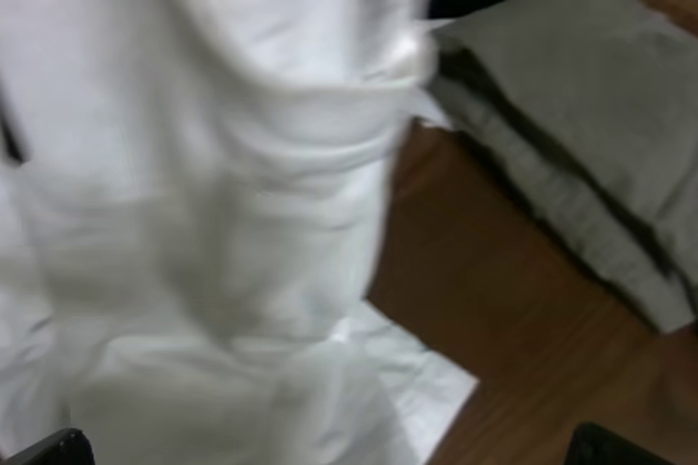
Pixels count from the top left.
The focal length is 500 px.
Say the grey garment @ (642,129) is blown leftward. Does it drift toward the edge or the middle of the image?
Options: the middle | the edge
the middle
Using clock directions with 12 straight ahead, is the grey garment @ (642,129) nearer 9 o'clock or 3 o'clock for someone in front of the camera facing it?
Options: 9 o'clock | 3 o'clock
9 o'clock
